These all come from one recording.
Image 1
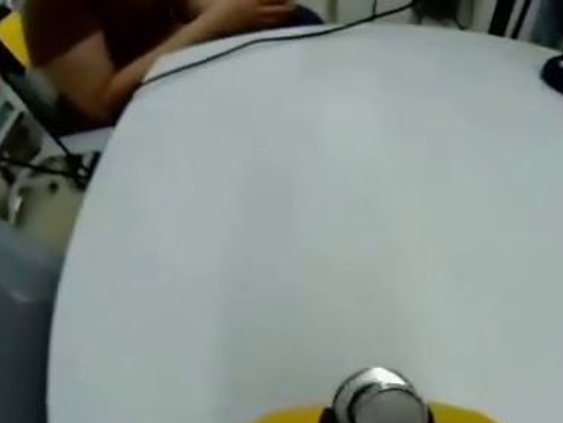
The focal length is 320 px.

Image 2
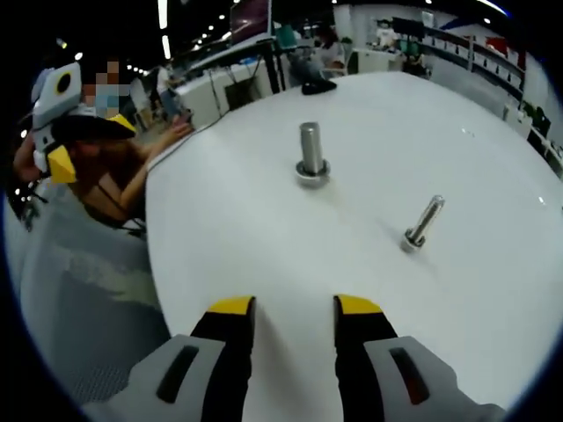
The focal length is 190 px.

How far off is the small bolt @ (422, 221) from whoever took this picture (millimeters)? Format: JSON {"result_mm": 107}
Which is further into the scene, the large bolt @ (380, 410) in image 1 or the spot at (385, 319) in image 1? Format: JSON {"result": "spot at (385, 319) in image 1"}
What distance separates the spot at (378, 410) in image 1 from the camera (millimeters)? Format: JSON {"result_mm": 67}
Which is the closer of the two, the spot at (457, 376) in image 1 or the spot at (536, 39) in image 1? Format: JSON {"result": "spot at (457, 376) in image 1"}
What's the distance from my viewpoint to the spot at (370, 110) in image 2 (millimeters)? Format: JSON {"result_mm": 307}
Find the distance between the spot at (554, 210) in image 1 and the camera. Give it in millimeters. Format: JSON {"result_mm": 154}
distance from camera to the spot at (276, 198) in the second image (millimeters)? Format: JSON {"result_mm": 197}
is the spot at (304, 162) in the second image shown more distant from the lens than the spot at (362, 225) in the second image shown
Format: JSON {"result": true}
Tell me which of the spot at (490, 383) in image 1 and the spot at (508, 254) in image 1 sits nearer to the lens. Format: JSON {"result": "spot at (490, 383) in image 1"}
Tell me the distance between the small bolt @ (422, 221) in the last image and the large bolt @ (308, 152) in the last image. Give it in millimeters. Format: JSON {"result_mm": 116}
